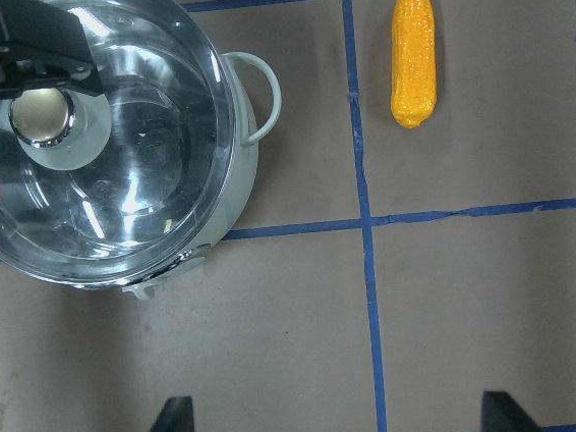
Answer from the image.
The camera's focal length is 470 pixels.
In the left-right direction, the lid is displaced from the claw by 20.1 cm left.
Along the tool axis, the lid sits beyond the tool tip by 28.2 cm.
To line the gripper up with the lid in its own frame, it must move 7.5 cm up.
